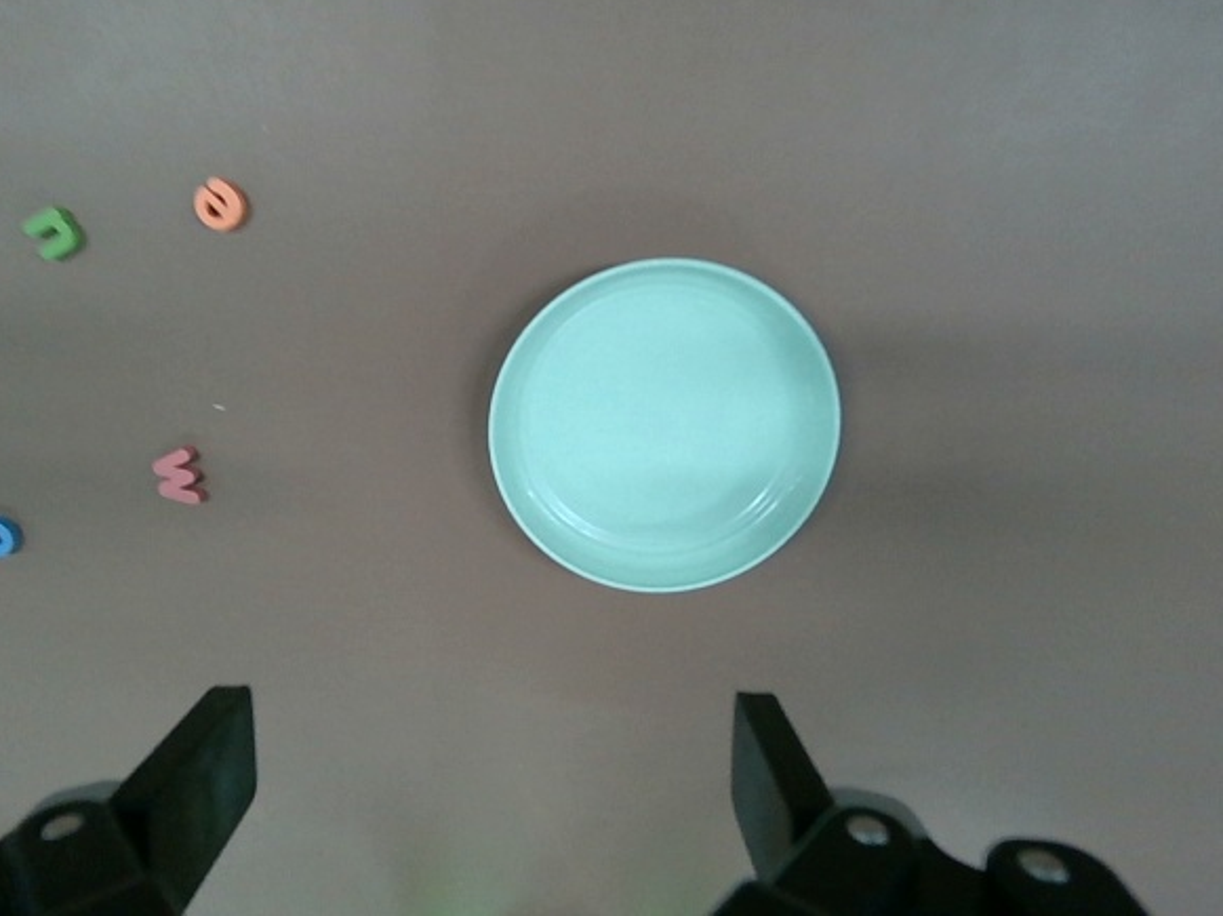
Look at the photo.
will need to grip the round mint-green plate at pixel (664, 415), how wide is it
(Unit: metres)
0.195 m.
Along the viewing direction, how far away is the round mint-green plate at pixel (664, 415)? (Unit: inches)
18.8 in.
